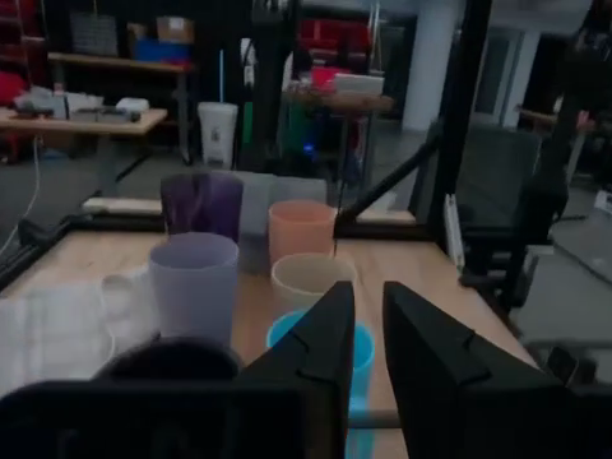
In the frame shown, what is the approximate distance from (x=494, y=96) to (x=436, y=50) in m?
0.945

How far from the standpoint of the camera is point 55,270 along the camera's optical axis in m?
0.684

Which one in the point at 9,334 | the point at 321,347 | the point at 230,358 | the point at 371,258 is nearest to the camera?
the point at 321,347

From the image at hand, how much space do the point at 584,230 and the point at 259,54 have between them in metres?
3.790

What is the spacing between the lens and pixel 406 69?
521.1cm

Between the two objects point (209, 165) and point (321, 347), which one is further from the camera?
point (209, 165)

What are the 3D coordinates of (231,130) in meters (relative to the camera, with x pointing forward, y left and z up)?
(4.868, 0.854, 1.145)

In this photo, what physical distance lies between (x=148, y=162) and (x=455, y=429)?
16.223ft

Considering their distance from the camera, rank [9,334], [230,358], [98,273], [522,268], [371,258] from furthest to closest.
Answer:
[522,268], [371,258], [98,273], [9,334], [230,358]

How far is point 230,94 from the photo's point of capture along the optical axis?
16.769 feet

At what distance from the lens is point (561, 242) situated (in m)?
3.182

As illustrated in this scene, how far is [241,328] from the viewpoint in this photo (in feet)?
1.638

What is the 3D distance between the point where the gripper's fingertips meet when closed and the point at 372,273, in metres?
0.637

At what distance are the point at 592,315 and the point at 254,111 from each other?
93.61 inches

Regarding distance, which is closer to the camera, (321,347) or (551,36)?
(321,347)

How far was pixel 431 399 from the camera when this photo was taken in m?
0.068

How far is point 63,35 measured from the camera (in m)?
4.839

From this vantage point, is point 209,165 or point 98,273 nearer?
point 98,273

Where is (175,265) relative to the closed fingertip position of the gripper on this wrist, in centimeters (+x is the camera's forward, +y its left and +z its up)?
(28.9, 14.0, -1.4)

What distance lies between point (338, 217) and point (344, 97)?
1.963 metres

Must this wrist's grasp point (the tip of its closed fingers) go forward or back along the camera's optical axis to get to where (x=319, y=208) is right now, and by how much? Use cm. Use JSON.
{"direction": "forward", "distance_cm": 40.0}

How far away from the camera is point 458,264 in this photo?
0.782m

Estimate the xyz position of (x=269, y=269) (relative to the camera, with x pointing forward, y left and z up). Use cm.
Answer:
(60.4, 5.1, -5.8)

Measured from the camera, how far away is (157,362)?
0.324m

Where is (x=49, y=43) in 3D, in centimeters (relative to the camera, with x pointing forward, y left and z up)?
(486.0, 288.7, 209.4)

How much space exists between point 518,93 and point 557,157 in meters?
5.091

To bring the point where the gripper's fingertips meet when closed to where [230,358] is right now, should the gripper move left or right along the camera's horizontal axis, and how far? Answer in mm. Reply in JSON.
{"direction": "left", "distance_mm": 74}
